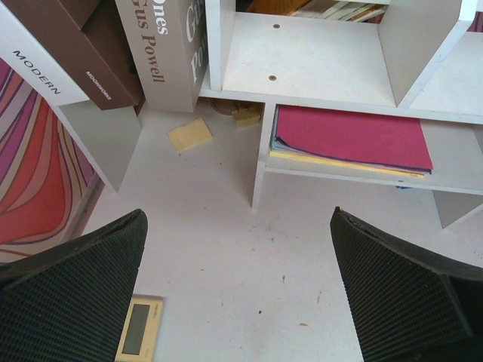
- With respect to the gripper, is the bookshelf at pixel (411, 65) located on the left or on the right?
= right
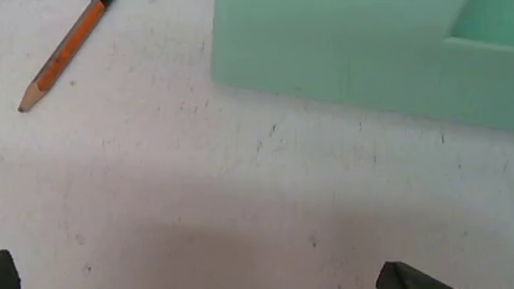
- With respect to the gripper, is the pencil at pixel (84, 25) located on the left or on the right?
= left
